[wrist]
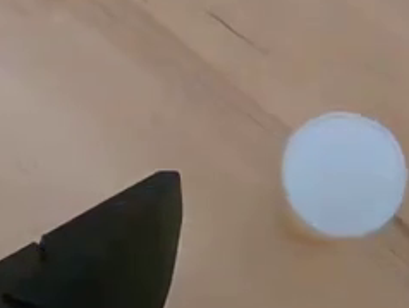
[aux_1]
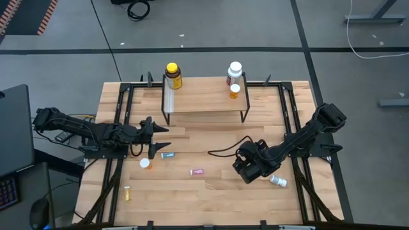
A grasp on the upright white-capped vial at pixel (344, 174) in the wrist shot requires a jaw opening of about 1.0 inches.
